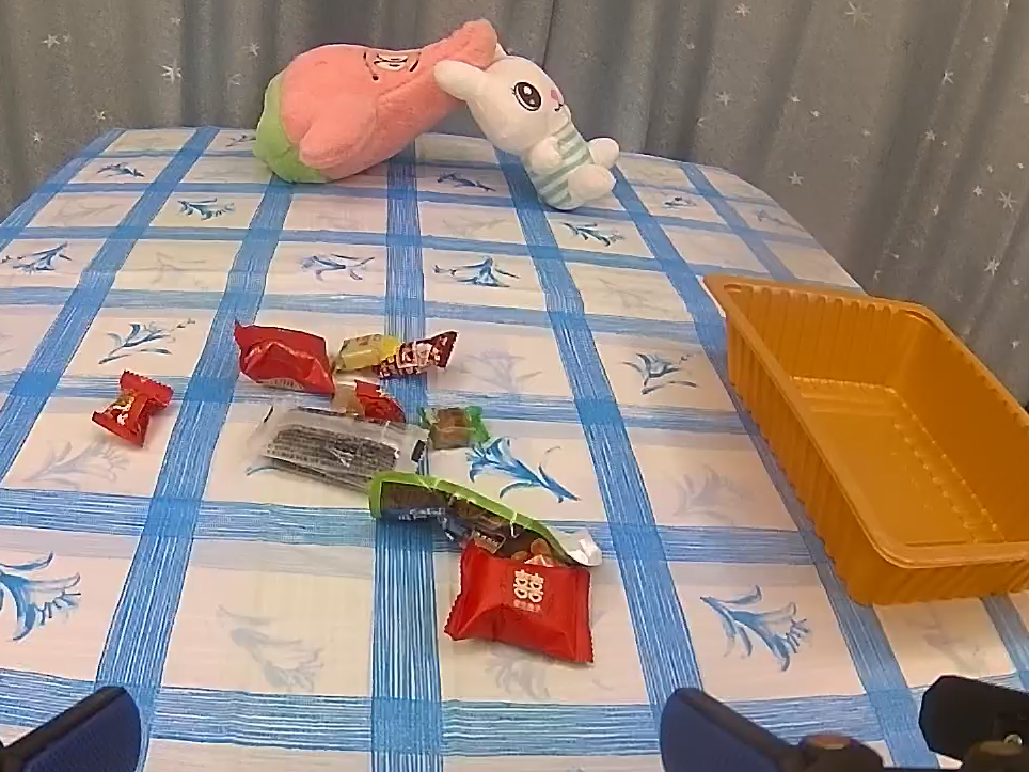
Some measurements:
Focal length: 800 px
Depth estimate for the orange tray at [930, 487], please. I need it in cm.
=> 44.0 cm.
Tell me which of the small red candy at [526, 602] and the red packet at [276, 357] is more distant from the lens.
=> The red packet.
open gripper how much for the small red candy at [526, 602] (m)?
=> 0.037 m.
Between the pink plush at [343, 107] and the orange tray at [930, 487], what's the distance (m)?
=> 0.548 m.
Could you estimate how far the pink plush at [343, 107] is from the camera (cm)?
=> 62.8 cm.
